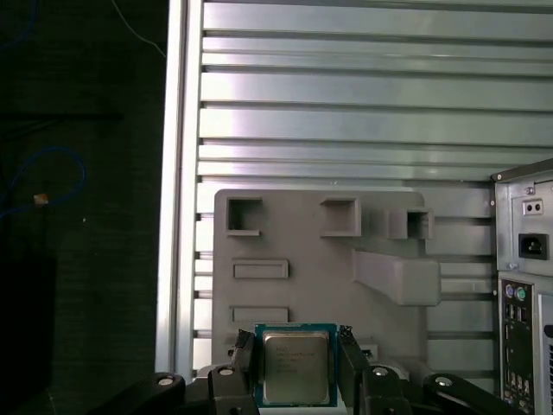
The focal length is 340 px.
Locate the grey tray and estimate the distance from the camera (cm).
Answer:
[302, 233], 35.0 cm

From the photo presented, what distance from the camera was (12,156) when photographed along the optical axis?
118.5cm

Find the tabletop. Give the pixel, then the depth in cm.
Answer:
(346,86), 36.9 cm

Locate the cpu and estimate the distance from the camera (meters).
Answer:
(295, 368), 0.145 meters

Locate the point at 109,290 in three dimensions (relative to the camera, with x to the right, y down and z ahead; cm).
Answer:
(-57.5, 26.9, 116.5)

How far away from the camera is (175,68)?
1.195 ft

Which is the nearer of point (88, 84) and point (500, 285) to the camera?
point (500, 285)

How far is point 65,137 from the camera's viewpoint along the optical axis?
119.8 cm

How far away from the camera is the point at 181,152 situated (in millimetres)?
365

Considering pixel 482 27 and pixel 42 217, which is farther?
pixel 42 217

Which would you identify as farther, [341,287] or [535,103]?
[535,103]

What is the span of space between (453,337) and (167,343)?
0.970 ft

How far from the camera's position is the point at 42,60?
1215 mm

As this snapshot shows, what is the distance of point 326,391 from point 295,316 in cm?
20.1

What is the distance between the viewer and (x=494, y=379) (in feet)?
1.153

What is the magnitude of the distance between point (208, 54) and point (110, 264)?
1011 mm

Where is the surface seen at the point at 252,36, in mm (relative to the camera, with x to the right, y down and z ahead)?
(-26, -191, 372)

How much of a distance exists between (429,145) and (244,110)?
0.203 meters

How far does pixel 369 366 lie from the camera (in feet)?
0.384

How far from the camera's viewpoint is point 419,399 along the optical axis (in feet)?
0.341
